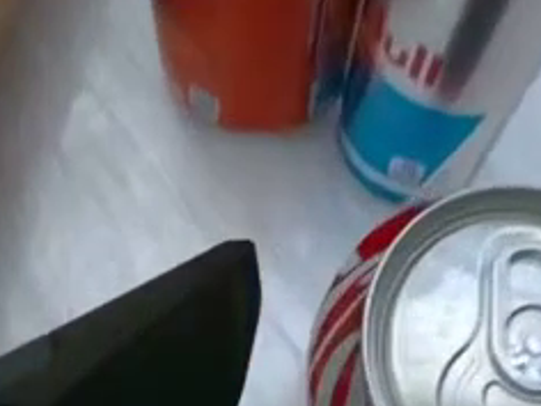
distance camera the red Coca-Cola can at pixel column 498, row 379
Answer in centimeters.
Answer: 11.0 centimeters
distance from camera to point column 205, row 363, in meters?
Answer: 0.089 meters
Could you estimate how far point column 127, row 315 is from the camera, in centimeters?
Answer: 8.4 centimeters
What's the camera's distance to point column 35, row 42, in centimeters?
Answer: 27.6 centimeters
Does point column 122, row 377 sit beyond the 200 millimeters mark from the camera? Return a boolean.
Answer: false
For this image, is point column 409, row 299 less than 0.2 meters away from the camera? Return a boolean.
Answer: true
